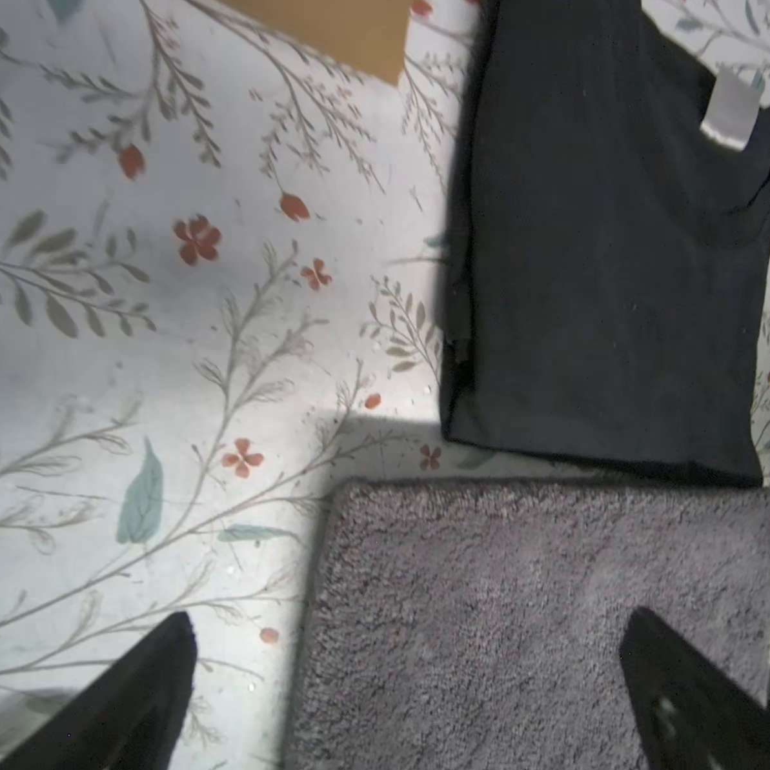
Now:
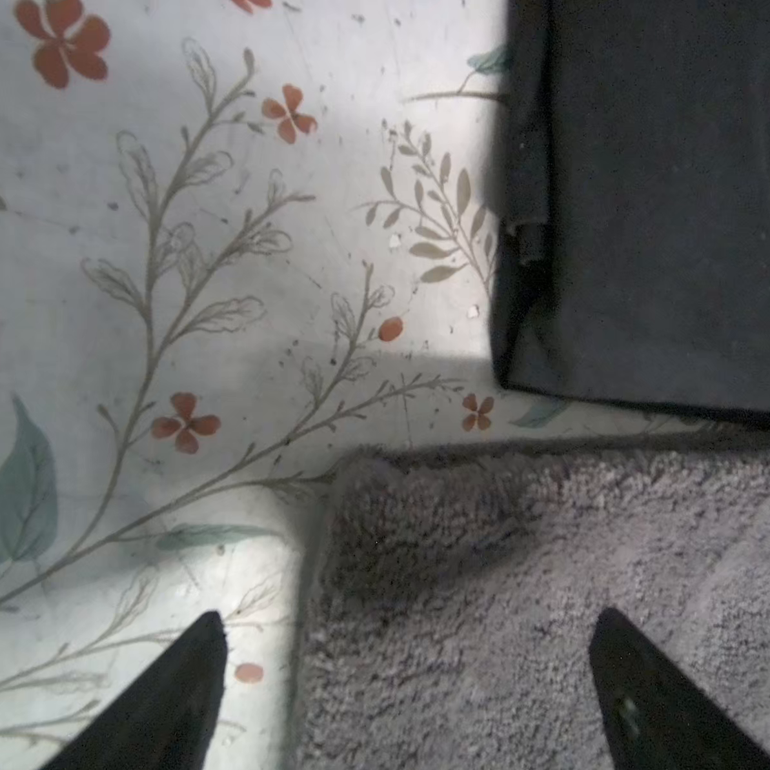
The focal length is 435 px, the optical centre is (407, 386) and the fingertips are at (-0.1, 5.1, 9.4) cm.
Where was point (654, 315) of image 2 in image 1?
[541, 396]
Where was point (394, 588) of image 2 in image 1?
[372, 560]
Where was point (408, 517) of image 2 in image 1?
[381, 513]
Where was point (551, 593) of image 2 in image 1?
[476, 579]
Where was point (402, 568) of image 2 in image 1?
[377, 547]
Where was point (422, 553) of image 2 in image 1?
[389, 537]
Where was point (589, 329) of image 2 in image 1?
[499, 404]
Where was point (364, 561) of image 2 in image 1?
[354, 542]
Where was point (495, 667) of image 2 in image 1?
[439, 631]
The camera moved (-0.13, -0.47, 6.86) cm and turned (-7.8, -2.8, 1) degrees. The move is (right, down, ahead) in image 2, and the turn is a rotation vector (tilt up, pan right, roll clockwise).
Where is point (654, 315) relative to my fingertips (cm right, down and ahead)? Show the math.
In image 1: (541, 396)
Lens distortion: small
Without the rotation = (541, 396) rotated by (7.8, 2.8, -1) degrees = (565, 334)
Parallax in x = 565 − 654 = -89 px
Pixels from centre = 565 − 407 = 158 px
Depth = (focal length × move right − pixels from centre × move ahead) / parallax = (435 × (-0.13) − 158 × 6.86) / (-89) = (-56.55 − 1083.88) / (-89) = -1140.43 / (-89) = 12.8 cm
Right of the camera = (x − centre x) × depth / focal length = (654 − 407) × 12.8 / 435 = 7.3 cm
Down from the camera = (y − centre y) × depth / focal length = (315 − 386) × 12.8 / 435 = -2.1 cm
Offset = (right, down, depth) − fingertips = (7.3, -2.1, 12.8) − (-0.1, 5.1, 9.4) = (7.4, -7.2, 3.4) cm
Would closing now pinch that exact spot? no
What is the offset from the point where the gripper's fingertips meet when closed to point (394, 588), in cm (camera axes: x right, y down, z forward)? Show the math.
In image 1: (372, 560)
Lens distortion: small
Without the rotation = (372, 560) rotated by (7.8, 2.8, -1) degrees = (397, 494)
Parallax in y = 494 − 588 = -94 px
Pixels from centre = 494 − 386 = 108 px
Depth = (focal length × move down − pixels from centre × move ahead) / parallax = (435 × (-0.47) − 108 × 6.86) / (-94) = (-204.45 − 740.88) / (-94) = -945.33 / (-94) = 10.1 cm
Right of the camera ≈ -0.3 cm
Down from the camera ≈ 4.4 cm
Offset = (right, down, depth) − fingertips = (-0.3, 4.4, 10.1) − (-0.1, 5.1, 9.4) = (-0.2, -0.7, 0.7) cm
Would closing now pinch that exact spot? maybe
